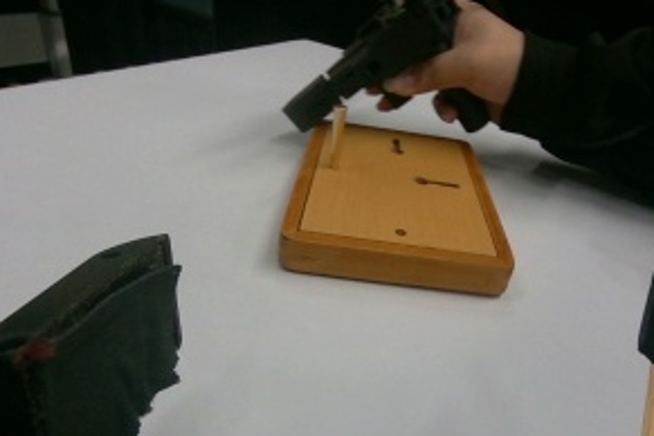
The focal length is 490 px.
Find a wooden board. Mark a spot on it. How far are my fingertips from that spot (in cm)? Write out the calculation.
Where the fingertips would meet: at (405, 273), depth ≈ 11.4 cm
Wooden board: at (392, 219), depth ≈ 27.0 cm
Forward = object depth − fingertip depth = 27.0 − 11.4 = 15.6 cm
Right of the fingertips ≈ 0.6 cm
Down from the fingertips ≈ -2.0 cm
Straight-line distance = √(forward² + right² + down²) = √(15.6² + 0.6² + (-2.0)²) = 15.7 cm
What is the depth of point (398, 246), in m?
0.25
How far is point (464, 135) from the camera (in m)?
0.46
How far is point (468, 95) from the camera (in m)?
0.37
